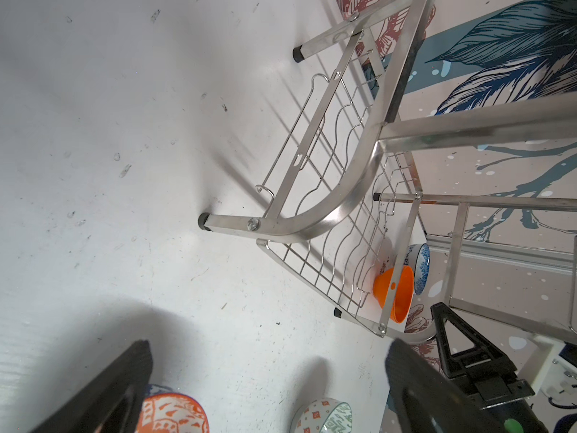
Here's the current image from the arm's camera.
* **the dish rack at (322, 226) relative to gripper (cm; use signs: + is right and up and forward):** 3, 2, 6
